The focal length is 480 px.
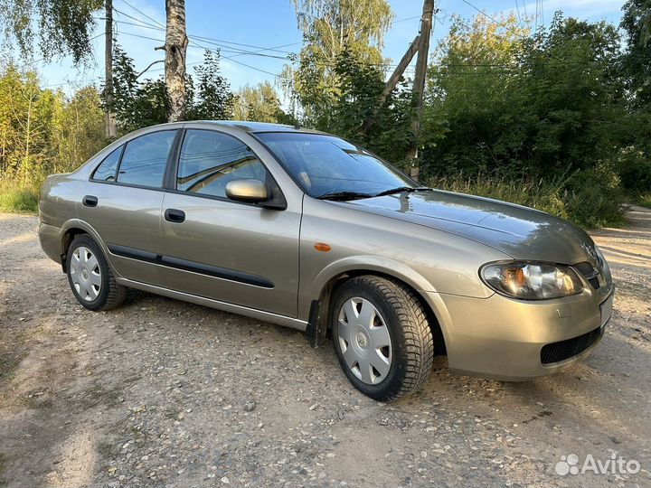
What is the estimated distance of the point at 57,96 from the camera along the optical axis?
55.2ft

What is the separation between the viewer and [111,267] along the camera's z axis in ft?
13.2

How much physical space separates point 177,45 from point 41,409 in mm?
7846

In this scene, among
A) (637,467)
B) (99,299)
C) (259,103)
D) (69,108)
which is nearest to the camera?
(637,467)

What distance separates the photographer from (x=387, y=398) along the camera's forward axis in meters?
2.69

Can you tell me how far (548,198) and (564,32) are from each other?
8.26 metres

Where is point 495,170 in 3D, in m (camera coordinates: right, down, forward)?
(5.17, -2.24, 14.41)

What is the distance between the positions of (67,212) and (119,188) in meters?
0.71

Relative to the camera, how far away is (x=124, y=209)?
3.83 meters

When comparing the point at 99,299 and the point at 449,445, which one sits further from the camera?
the point at 99,299

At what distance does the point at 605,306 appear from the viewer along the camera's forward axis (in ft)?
9.09

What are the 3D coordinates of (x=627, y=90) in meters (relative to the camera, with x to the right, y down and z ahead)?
(12.62, -6.41, 19.88)

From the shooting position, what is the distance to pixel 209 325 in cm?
399

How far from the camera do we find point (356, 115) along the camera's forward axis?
9.29 metres

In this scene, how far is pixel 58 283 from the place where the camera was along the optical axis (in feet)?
17.4

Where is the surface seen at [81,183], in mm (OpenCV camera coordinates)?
(-2178, -546, 4246)

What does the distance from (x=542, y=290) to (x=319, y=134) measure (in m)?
2.31

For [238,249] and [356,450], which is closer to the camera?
[356,450]

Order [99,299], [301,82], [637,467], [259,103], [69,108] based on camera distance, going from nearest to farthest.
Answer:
[637,467] → [99,299] → [301,82] → [69,108] → [259,103]

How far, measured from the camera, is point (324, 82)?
1209 cm

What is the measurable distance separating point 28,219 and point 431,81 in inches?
539

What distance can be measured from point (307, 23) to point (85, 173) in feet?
95.0

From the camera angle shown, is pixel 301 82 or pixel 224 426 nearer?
pixel 224 426
